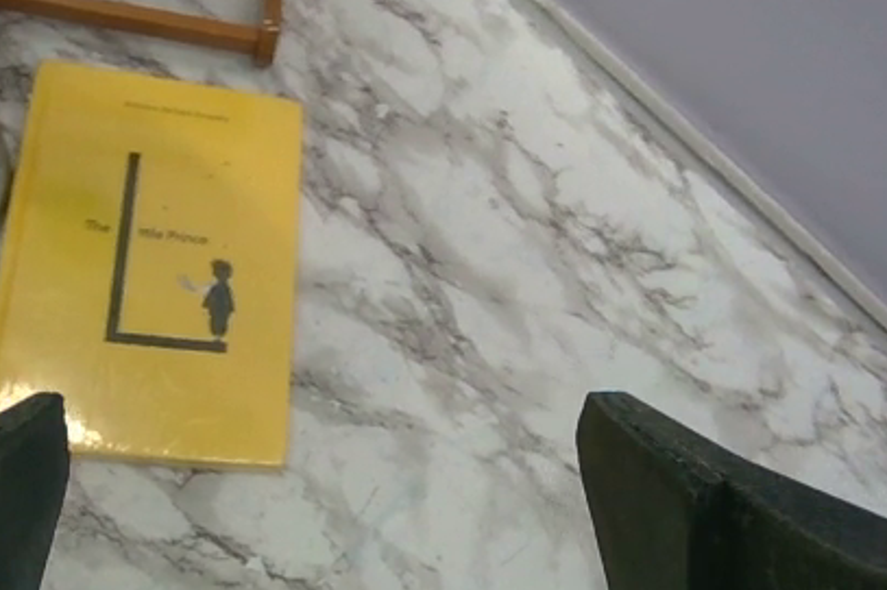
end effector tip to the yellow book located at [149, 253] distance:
31.5 cm
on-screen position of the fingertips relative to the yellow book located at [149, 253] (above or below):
below
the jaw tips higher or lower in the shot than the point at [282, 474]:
higher
